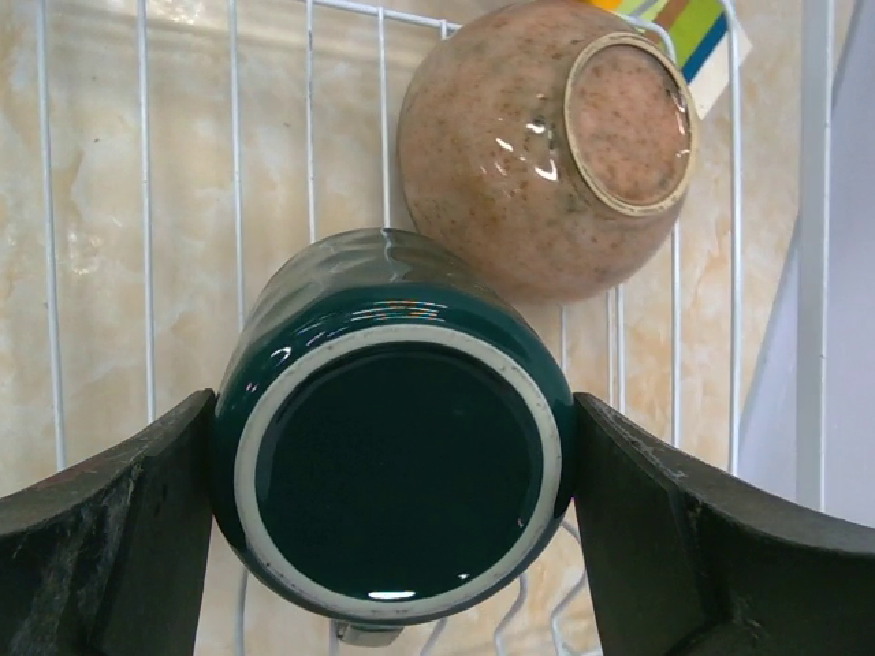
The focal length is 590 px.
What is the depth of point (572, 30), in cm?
20.7
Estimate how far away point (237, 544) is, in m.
0.122
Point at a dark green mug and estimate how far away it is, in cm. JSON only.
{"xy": [395, 440], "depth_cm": 12.3}
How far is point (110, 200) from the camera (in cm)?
21.9
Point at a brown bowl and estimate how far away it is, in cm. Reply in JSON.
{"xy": [548, 129], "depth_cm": 19.9}
